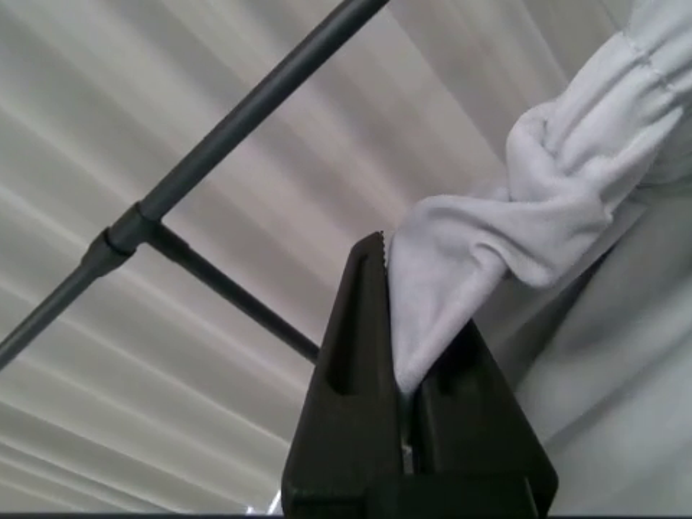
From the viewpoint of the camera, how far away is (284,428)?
4.851ft

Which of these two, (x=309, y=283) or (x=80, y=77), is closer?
(x=80, y=77)

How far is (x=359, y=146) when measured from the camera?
104.0 cm

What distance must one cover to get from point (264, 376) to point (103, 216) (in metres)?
0.639

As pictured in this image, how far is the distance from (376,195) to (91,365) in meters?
0.893

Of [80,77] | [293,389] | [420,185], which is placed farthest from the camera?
[293,389]

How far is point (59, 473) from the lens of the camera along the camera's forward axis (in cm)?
139.8

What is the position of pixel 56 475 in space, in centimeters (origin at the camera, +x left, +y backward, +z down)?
(88.5, -139.7, 66.0)

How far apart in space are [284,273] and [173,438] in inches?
26.65

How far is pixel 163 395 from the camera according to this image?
133.5 centimetres

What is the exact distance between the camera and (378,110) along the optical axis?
39.50 inches

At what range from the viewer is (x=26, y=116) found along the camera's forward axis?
91.1 centimetres

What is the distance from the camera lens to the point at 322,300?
124.3 centimetres

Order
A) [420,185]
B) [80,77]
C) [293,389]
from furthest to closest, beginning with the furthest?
[293,389], [420,185], [80,77]

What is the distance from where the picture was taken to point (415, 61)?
958mm

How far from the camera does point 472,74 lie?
98.3 cm

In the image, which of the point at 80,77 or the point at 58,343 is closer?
the point at 80,77

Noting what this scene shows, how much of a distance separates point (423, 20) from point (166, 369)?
108.9 centimetres

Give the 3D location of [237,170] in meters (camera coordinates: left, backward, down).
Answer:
(0.243, -1.031, -0.198)

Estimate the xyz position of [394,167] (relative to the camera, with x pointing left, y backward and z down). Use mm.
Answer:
(-111, -1078, -213)

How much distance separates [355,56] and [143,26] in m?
0.403

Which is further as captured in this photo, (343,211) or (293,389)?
(293,389)

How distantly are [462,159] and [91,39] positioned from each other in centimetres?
79.9
